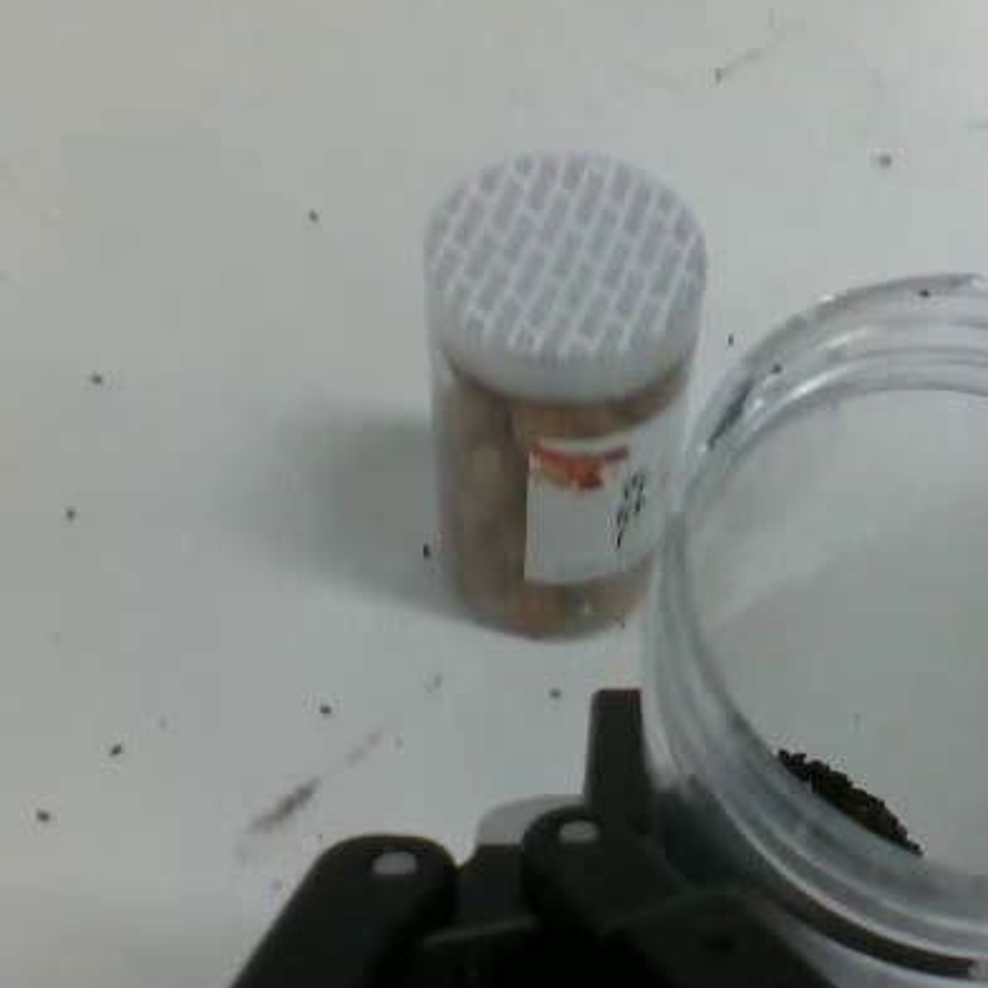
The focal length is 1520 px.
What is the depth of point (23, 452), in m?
0.45
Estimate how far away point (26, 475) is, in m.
0.44
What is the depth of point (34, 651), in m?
0.41
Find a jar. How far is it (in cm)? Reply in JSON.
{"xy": [560, 258], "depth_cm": 33.9}
